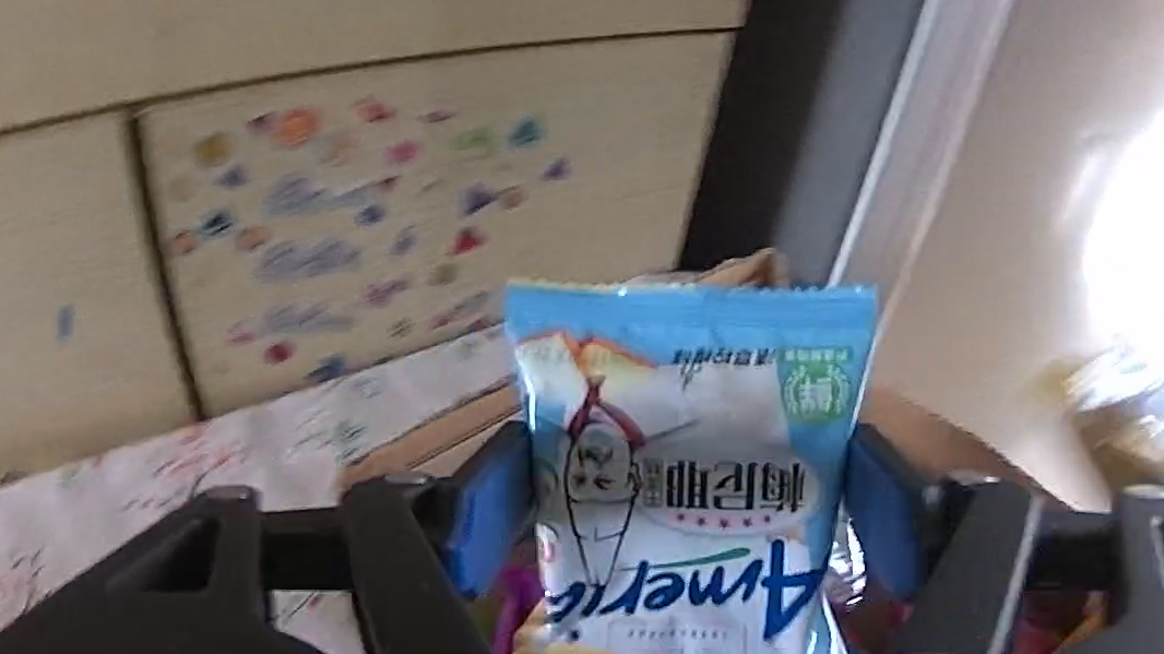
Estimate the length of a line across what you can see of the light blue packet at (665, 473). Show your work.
Physical size ≈ 5.2 cm
Endpoints: (534, 472), (843, 476)
Size in the image = sqrt((843 - 534)^2 + (476 - 472)^2) = 309 px
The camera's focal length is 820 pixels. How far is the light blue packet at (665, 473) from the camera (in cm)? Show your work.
Distance from the camera = focal length * physical size / size in the image = 820 * 5.2 / 309 = 13.8 cm
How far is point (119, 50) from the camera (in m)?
0.215
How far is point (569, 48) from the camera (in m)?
0.332
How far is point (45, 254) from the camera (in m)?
0.228
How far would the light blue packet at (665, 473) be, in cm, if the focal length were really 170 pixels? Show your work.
Distance from the camera = focal length * physical size / size in the image = 170 * 5.2 / 309 = 2.9 cm
